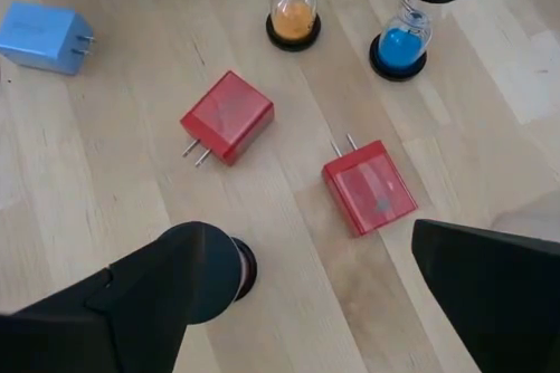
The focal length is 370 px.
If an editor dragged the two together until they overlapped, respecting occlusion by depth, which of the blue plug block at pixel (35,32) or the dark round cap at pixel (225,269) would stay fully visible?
the dark round cap

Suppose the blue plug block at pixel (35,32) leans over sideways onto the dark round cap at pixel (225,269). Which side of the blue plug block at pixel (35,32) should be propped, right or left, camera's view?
right

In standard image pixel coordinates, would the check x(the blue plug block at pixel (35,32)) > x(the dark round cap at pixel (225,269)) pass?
no

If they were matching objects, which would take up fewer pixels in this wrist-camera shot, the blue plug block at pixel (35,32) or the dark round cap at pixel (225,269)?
the blue plug block

